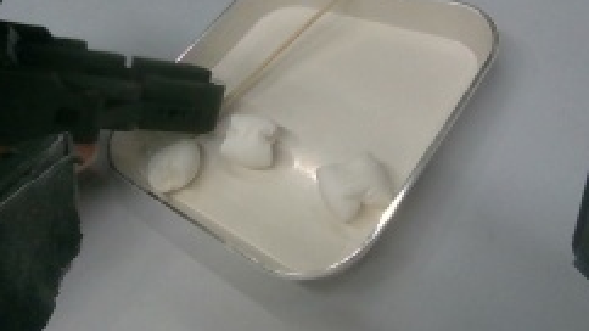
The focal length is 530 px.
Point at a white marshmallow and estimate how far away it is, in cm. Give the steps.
Location: (174, 166)
Opposite edges: (150, 179), (200, 154)
Apparent size = √((200 - 150)² + (179 - 154)²) = 56 px
Actual size ≈ 2.6 cm
Depth = focal length × actual size / apparent size = 530 × 2.6 / 56 = 24.6 cm
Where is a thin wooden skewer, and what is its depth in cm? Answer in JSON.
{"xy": [249, 81], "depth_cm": 28.3}
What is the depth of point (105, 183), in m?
0.273
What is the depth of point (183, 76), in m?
0.245
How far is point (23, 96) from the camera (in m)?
0.199
